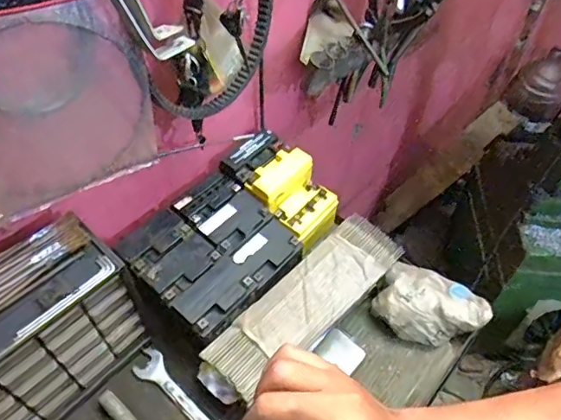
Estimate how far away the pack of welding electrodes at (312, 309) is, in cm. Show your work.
Endpoints: (200, 381), (371, 224)
Actual span ≈ 35.0 cm
Span in pixels = √((371 − 200)² + (381 − 224)²) = 232 px
Focal length ≈ 490 px
Depth = focal length × actual span / span in pixels = 490 × 35.0 / 232 = 73.9 cm
